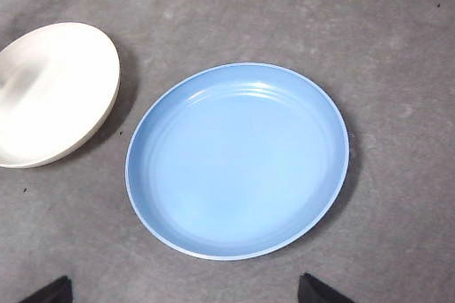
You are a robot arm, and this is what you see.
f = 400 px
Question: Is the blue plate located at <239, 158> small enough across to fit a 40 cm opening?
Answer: Yes

